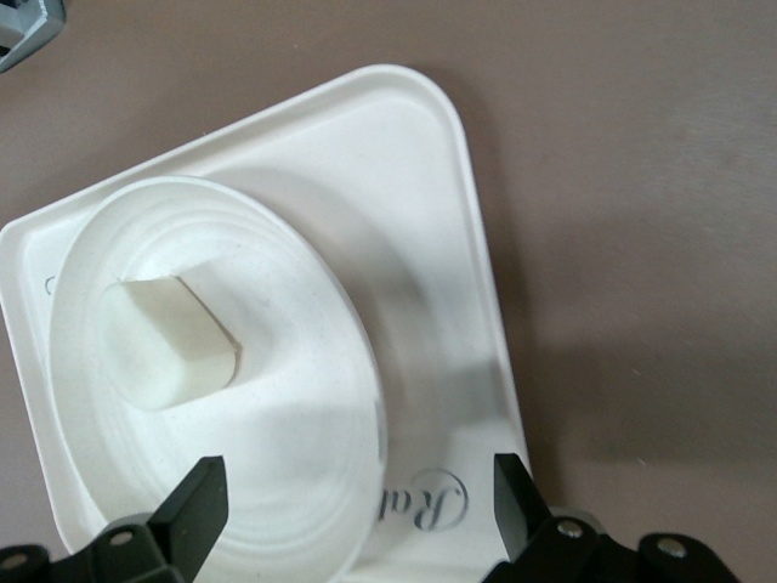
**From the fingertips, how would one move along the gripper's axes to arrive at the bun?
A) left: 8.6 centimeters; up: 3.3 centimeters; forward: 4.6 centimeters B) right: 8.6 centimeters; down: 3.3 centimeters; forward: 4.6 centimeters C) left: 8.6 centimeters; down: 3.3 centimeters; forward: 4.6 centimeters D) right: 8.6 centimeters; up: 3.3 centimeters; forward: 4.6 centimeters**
A

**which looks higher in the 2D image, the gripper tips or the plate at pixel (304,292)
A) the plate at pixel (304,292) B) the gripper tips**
A

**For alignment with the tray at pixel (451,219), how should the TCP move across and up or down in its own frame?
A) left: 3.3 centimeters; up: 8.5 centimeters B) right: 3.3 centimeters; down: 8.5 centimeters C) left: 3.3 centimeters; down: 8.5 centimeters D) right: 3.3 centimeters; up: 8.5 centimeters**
D

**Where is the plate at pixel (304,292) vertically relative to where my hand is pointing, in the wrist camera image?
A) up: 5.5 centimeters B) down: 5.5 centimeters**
A

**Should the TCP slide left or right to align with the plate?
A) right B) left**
B

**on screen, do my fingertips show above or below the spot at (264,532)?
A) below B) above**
B

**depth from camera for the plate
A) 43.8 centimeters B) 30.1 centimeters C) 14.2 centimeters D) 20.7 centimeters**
D

